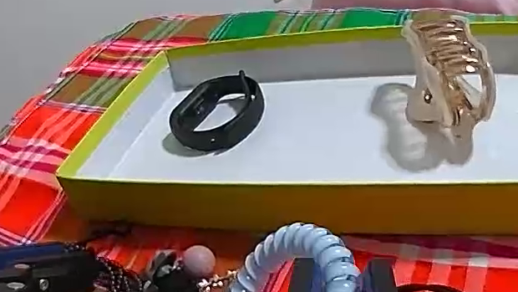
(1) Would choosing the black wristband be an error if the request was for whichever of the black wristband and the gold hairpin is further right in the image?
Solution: Yes
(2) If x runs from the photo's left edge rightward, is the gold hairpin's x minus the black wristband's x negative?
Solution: No
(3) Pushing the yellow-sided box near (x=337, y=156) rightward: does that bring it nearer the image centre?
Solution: No
